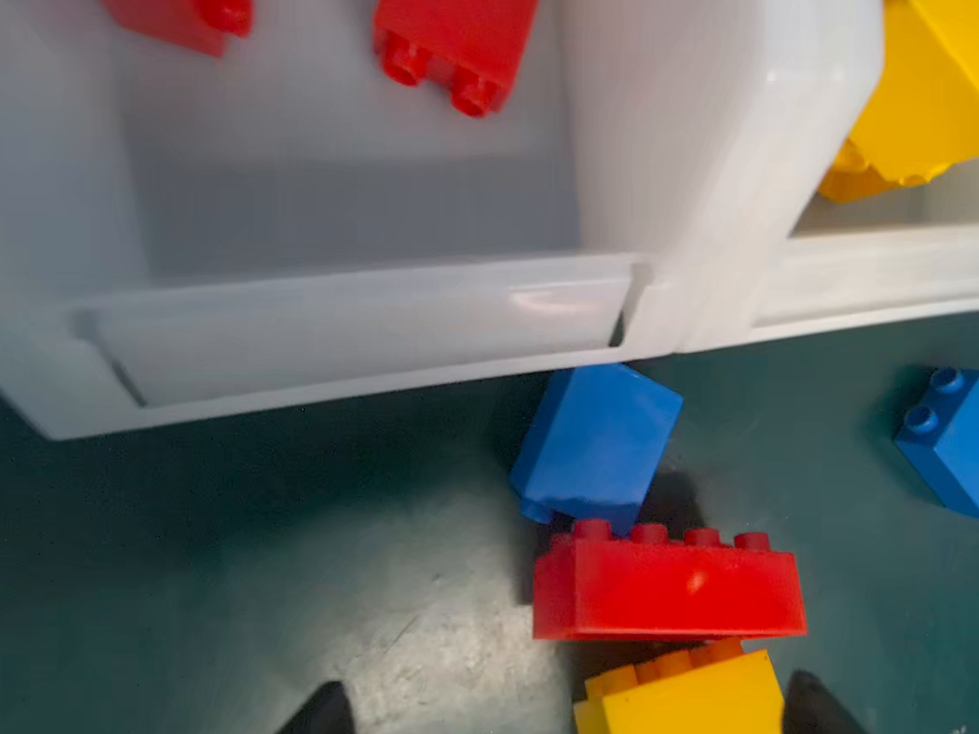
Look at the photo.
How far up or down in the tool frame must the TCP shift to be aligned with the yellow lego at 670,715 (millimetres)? down by 46 millimetres
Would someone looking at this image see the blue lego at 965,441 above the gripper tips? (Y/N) Y
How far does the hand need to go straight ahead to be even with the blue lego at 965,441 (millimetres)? 93 millimetres
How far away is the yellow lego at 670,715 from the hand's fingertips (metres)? 0.060 metres
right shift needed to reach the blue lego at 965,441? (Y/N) Y
